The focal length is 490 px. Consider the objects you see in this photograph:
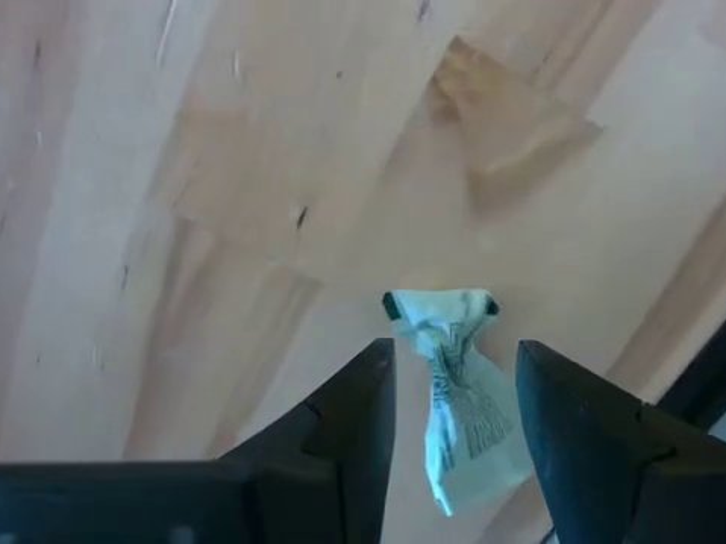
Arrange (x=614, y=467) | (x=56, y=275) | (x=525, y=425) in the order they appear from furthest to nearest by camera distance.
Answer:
(x=56, y=275) > (x=525, y=425) > (x=614, y=467)

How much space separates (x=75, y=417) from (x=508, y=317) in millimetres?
116

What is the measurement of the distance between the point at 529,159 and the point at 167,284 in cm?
8.9

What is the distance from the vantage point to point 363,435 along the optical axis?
0.226 ft

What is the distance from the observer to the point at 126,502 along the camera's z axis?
0.121 ft

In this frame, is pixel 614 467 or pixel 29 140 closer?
pixel 614 467

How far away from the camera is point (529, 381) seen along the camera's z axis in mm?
92

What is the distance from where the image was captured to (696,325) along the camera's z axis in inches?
4.72

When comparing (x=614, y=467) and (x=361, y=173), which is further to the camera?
(x=361, y=173)

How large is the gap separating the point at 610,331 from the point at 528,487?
54mm

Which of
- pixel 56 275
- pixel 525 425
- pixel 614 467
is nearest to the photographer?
pixel 614 467

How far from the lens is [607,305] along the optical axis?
0.119 meters

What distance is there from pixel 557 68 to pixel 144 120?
0.087 meters

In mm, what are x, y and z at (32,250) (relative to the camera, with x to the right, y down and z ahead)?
(-75, -5, 119)

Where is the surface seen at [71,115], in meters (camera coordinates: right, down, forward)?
(-0.060, -0.032, 0.108)

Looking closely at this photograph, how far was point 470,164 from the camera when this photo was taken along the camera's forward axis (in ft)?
0.353

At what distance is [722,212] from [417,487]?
0.109 metres

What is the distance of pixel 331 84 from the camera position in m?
0.103

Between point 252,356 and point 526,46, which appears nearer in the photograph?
point 526,46

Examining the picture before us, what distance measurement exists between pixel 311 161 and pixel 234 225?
0.023 meters

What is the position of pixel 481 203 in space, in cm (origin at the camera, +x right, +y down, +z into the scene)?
(2.7, -1.6, 11.1)

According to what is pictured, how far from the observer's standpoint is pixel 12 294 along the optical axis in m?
0.123

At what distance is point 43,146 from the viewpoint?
0.110 metres
